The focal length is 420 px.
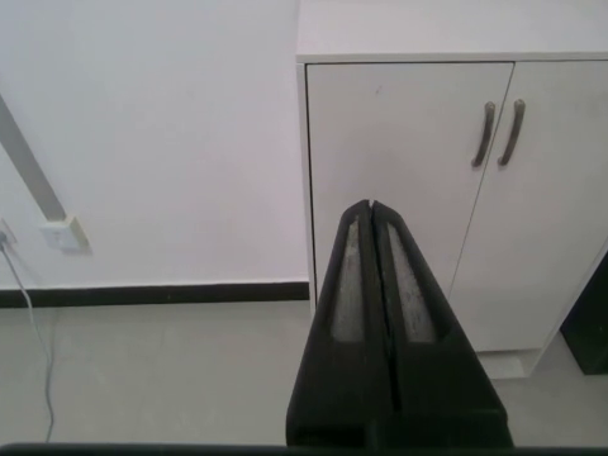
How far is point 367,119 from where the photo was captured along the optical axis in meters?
0.522

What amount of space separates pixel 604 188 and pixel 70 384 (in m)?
1.235

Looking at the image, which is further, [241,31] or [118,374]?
[118,374]

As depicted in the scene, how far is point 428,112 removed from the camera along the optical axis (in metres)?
0.518

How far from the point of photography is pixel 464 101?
51.0 cm

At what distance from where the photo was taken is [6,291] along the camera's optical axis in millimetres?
1211

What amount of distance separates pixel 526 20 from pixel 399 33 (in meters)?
0.200

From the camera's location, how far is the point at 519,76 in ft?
1.601

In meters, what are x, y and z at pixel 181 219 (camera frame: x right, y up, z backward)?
(-0.292, 0.019, -1.023)

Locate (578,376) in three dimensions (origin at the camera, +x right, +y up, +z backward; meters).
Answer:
(0.707, -0.384, -0.996)

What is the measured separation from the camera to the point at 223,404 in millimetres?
1005

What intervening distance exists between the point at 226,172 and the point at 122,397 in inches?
24.05

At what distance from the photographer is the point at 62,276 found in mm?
1165

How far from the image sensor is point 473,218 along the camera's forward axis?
643mm

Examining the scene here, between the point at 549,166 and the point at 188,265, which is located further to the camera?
the point at 188,265

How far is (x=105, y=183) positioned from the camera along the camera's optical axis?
95.2cm

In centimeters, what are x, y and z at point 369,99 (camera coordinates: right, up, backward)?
(8.1, 15.8, -50.4)

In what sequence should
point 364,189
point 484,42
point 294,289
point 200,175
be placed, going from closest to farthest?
point 484,42
point 364,189
point 200,175
point 294,289

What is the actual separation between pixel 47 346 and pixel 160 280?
341 millimetres

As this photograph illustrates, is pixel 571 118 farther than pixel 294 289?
No

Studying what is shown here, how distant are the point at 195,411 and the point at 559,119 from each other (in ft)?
3.154

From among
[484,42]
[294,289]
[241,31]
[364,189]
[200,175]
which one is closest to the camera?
[484,42]

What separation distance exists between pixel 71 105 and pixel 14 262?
540mm
